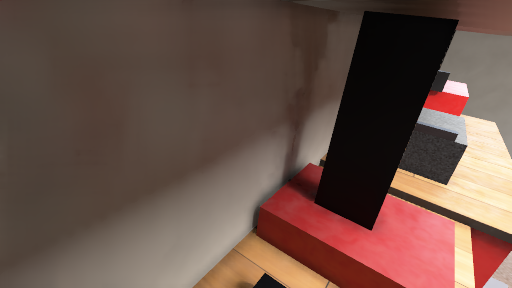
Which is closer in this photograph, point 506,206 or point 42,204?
point 42,204

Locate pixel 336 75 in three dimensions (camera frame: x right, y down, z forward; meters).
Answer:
(0.267, -0.227, 0.865)

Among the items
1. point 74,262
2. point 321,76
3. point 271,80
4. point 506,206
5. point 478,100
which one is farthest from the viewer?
point 478,100

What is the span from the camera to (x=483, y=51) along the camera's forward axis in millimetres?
3053

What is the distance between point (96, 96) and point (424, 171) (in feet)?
3.66

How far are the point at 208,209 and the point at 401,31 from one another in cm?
48.2

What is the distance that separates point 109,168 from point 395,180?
972 mm

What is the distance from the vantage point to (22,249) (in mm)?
256

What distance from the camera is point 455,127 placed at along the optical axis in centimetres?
106.7

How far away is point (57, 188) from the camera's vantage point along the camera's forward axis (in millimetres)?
263

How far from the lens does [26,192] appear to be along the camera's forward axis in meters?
0.24

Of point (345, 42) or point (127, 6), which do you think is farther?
point (345, 42)

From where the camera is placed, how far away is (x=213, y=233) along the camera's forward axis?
554 millimetres

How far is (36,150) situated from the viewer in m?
0.24

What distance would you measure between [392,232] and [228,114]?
0.49 meters

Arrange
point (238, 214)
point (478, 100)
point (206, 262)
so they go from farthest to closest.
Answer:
point (478, 100)
point (238, 214)
point (206, 262)

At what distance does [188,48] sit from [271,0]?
19.7cm

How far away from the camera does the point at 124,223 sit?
34.8 centimetres

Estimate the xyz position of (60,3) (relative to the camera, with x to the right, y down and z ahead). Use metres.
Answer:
(-0.161, -0.116, 0.215)

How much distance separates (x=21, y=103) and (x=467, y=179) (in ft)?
4.38

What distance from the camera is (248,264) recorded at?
2.047 ft

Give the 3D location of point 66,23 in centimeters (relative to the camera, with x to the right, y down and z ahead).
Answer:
(-16.2, -10.3, 22.3)

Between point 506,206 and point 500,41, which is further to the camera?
point 500,41
